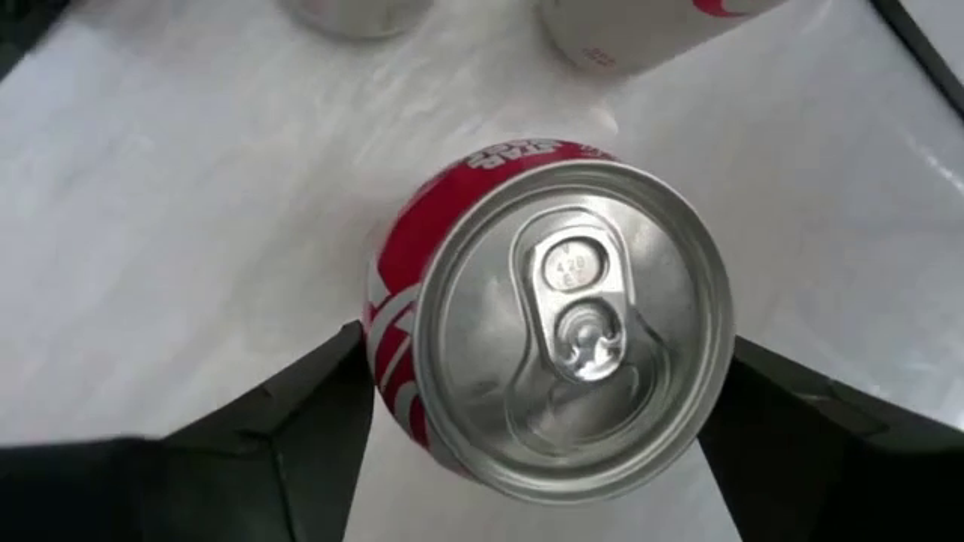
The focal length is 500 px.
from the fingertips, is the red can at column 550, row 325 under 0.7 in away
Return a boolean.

false

